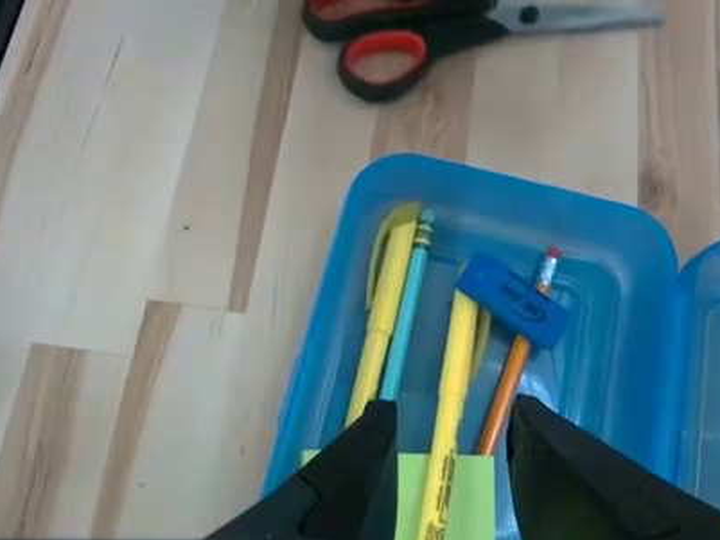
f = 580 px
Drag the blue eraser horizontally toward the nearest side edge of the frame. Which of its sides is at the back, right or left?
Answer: left
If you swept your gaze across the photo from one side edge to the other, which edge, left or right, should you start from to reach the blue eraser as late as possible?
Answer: left
